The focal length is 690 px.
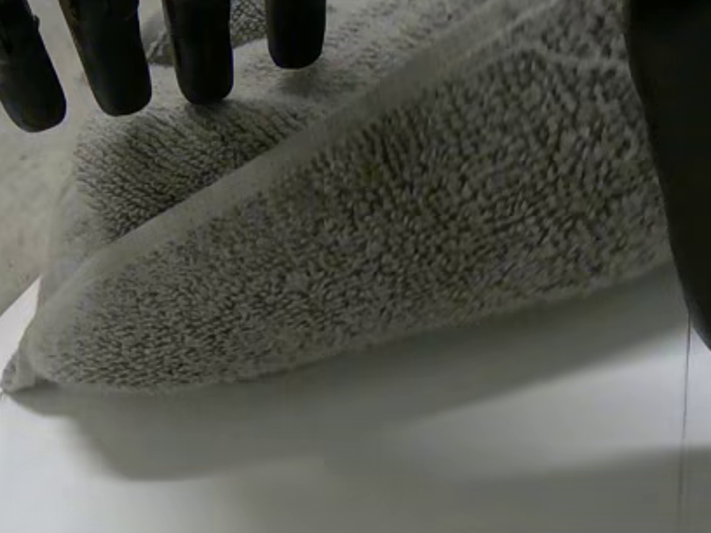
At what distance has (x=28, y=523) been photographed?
262 mm

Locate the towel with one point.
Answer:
[464,215]

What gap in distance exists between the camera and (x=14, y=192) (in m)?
0.607

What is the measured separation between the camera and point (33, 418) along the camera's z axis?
1.132 ft

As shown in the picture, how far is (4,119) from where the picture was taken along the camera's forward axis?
0.615 meters

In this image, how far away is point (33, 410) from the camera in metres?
0.353
